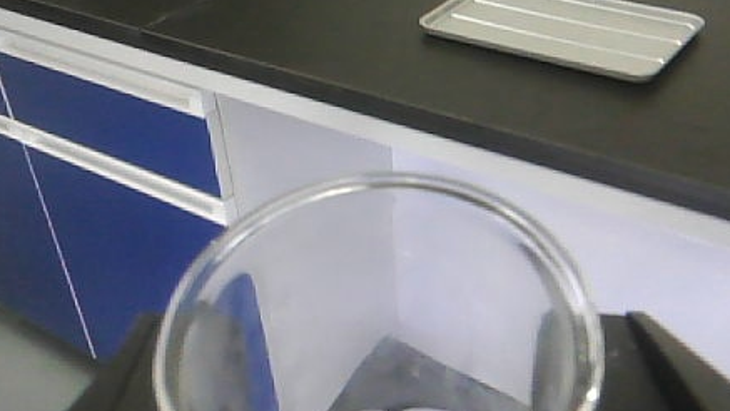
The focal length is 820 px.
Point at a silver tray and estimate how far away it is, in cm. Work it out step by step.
Location: (617, 39)
Edges: (441, 5), (679, 50)
Apparent span = √((679 - 441)² + (50 - 5)²) = 242 px
True span ≈ 23.7 cm
Distance from the camera = focal length × true span / apparent span = 820 × 23.7 / 242 = 80.3 cm
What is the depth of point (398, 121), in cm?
70.2
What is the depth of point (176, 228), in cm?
103.8
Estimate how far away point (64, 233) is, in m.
1.227
